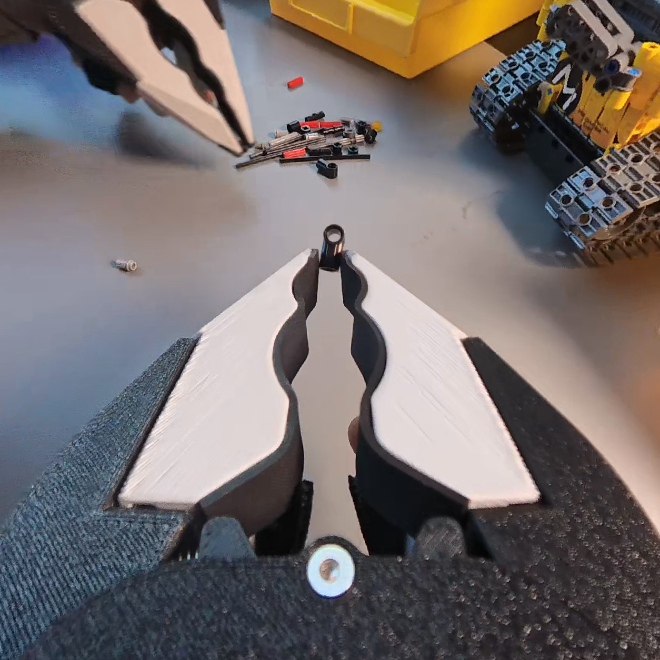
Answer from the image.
Q1. Depth of the small black connector at (332,238) from the viewer?
A1. 5.9 in.

Q2. From this vantage point, how far off is the small grey pin at (126,265)?
A2. 9.1 in.

Q3. How far is pixel (247,509) from me, looking through this camera?
A3. 2.8 in.

Q4. Where along the depth axis is pixel (15,271), counting from the camera?
A4. 9.1 in.

Q5. ok so pixel (458,337) and pixel (321,324), which one is further away from the camera in this shot
A5. Pixel (321,324).

Q6. Camera-to-pixel (19,291) range?
A6. 8.9 in.

Q7. Looking at this photo, what's the depth of pixel (437,513)?
A7. 2.7 in.

